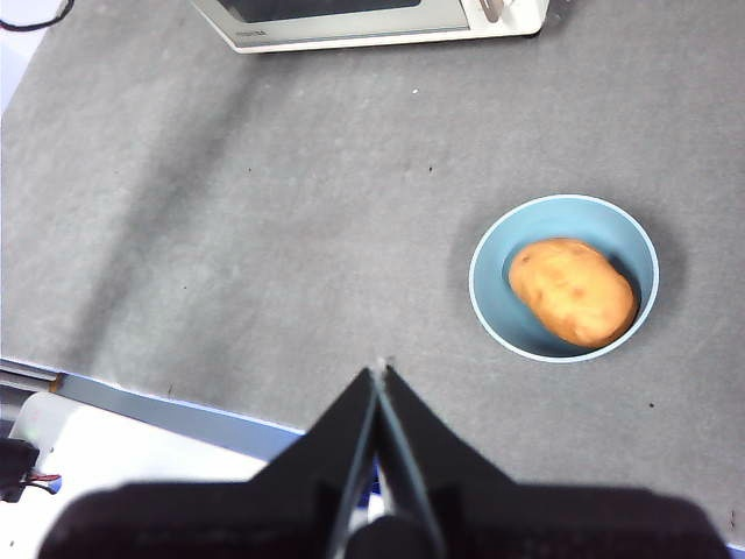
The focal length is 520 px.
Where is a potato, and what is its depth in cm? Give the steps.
Position in the image: (562, 278)
Edge pixels: (528, 246), (618, 335)
Size in pixels = sqrt((618 - 528)^2 + (335 - 246)^2) = 127 px
True size ≈ 8.5 cm
Distance = focal length * true size / size in pixels = 520 * 8.5 / 127 = 34.8 cm
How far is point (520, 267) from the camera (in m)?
0.375
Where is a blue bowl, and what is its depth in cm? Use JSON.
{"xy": [586, 218], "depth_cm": 38.0}
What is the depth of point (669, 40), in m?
0.447
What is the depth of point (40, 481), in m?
0.534
